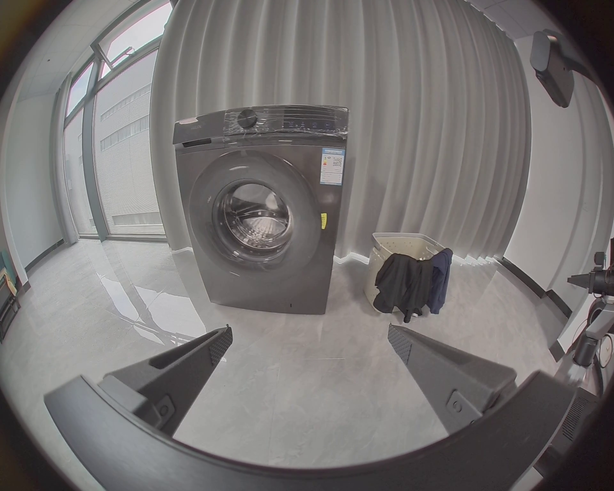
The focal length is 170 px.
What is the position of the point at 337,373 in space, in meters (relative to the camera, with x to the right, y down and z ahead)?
(0.114, 0.477, 0.525)

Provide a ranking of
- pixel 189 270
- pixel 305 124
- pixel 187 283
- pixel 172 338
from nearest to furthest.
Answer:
pixel 305 124
pixel 172 338
pixel 187 283
pixel 189 270

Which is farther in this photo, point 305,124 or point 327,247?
point 327,247

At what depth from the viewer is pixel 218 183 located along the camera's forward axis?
50.6 cm

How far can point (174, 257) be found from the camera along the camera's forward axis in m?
1.154

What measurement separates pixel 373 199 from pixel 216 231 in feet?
3.177

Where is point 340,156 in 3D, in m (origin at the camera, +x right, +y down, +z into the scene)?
(0.100, -0.265, 0.457)

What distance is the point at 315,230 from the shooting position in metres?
0.571

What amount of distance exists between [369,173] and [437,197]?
1.901 ft

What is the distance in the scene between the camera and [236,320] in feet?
2.352

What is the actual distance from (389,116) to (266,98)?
74.4cm

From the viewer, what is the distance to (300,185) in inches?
19.88

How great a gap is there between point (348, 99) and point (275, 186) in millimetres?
821

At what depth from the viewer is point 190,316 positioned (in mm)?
694

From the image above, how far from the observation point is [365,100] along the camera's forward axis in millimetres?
749

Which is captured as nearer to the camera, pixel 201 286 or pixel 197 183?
pixel 197 183

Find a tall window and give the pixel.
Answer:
(121, 148)

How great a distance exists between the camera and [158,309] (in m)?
0.687
